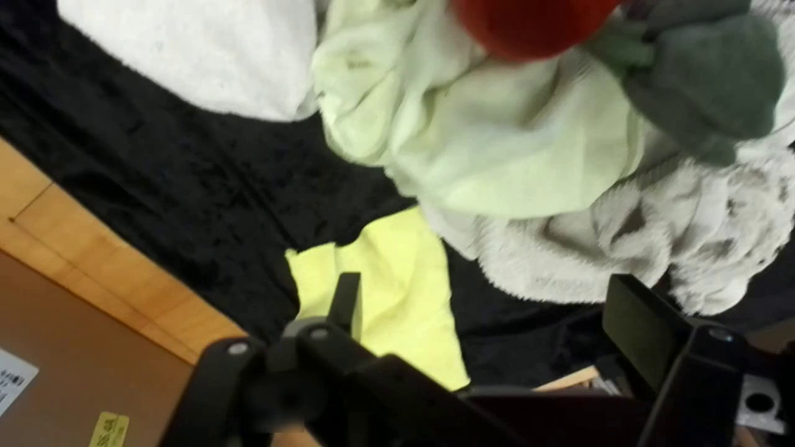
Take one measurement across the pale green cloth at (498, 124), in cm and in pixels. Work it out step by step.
Physical span ≈ 20.8 cm
Edge pixels: (314, 56), (630, 173)
Apparent span = √((630 - 314)² + (173 - 56)²) = 337 px
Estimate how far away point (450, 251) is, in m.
0.384
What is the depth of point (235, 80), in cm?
29.3
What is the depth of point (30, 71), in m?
0.327
